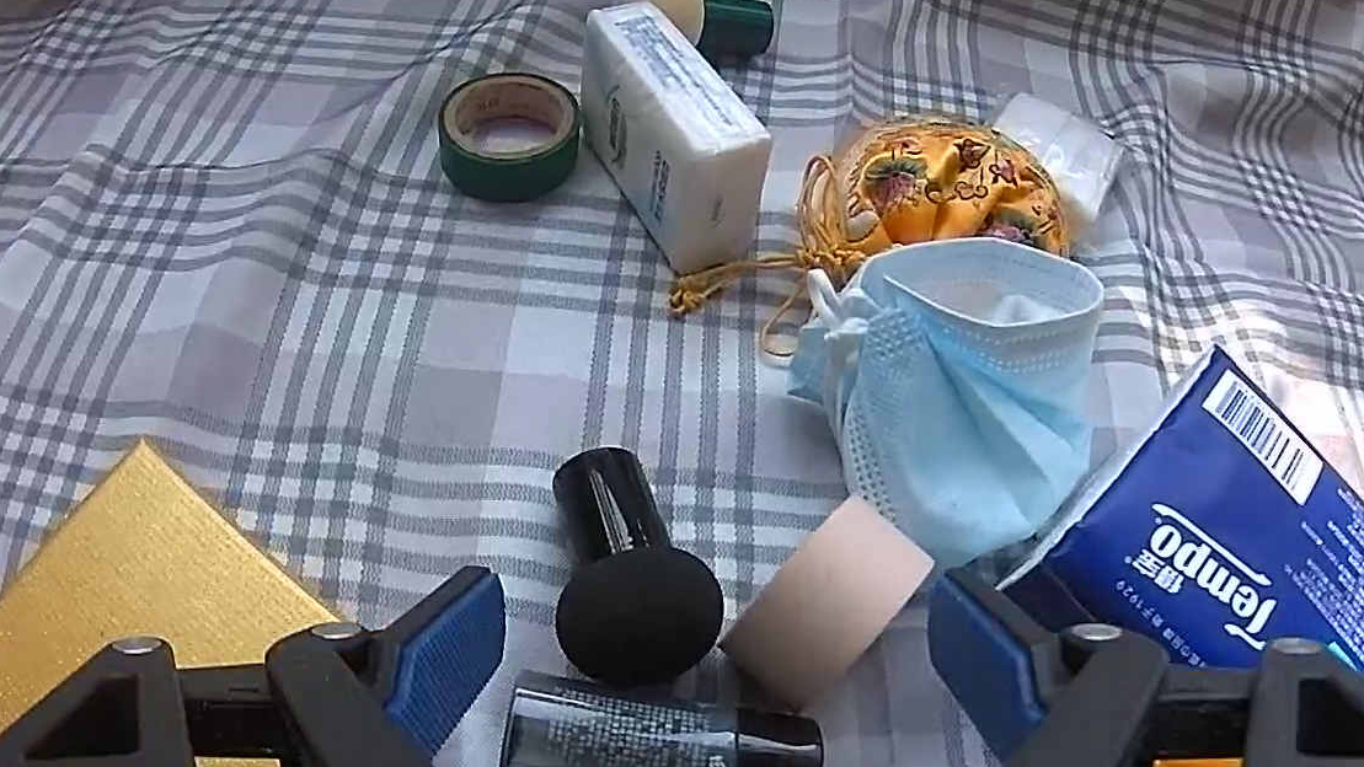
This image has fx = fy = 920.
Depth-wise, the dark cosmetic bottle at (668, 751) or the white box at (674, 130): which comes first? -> The dark cosmetic bottle
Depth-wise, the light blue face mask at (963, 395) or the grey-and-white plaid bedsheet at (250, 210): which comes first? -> The light blue face mask
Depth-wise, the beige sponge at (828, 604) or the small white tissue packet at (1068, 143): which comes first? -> The beige sponge
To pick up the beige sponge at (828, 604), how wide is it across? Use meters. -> 0.026 meters
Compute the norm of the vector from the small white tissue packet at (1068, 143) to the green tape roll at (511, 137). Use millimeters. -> 201 millimeters
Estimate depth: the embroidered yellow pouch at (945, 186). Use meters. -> 0.265 meters
